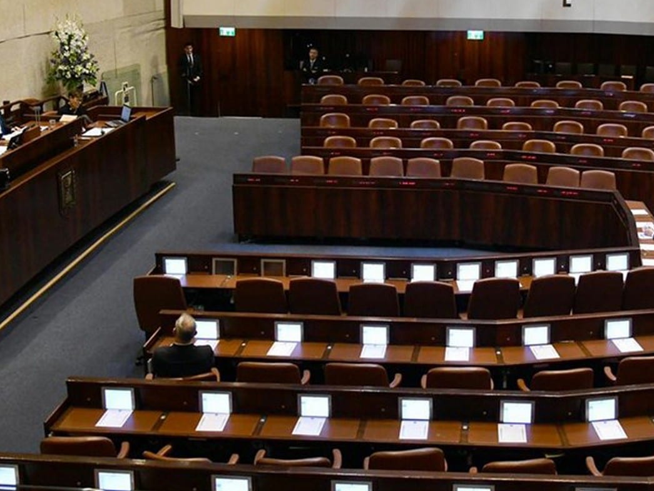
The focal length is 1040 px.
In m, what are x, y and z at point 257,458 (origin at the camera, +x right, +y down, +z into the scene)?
(-0.41, 1.25, 6.11)

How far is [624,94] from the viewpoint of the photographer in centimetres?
1671

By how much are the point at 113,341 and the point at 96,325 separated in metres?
0.46

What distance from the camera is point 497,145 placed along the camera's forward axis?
1404 cm

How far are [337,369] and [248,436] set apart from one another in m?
0.97

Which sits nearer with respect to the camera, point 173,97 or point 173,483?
point 173,483

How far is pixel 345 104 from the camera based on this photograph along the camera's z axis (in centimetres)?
1650

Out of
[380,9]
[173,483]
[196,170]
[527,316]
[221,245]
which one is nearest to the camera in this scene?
[173,483]

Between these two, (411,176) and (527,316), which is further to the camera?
(411,176)

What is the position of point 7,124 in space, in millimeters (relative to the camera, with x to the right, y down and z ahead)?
(-4080, -1540, 13287)

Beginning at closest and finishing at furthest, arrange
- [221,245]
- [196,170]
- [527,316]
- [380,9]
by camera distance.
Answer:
1. [527,316]
2. [221,245]
3. [196,170]
4. [380,9]

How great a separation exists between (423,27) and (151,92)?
18.0 ft

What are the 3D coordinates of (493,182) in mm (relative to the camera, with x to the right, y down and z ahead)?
(1975, -746, 12398)

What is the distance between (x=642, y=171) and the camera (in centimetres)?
1290

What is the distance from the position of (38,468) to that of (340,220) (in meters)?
7.25

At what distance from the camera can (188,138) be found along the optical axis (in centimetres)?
1830

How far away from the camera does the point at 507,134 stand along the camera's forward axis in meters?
14.7

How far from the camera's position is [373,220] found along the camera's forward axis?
1266cm

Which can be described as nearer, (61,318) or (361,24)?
(61,318)

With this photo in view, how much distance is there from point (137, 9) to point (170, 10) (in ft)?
4.12

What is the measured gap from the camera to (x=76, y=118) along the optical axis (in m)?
12.8

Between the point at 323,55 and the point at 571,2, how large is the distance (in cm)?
510

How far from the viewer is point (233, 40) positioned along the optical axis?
21318 millimetres
